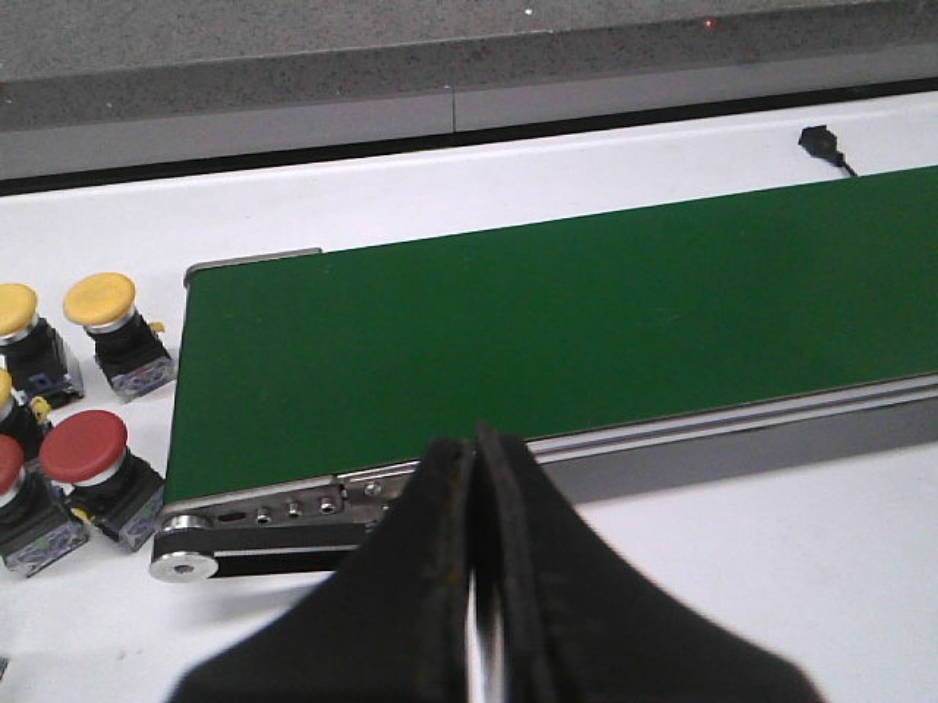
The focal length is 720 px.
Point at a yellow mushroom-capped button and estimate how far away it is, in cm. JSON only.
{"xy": [101, 299], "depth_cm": 40.0}
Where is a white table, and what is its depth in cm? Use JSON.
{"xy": [761, 586], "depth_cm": 36.5}
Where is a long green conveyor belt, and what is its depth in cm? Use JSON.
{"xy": [586, 322], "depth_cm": 38.9}
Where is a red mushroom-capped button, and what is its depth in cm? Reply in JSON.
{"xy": [84, 447], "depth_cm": 33.6}
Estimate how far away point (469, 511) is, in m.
0.095
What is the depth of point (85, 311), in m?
0.395
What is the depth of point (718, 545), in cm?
38.0
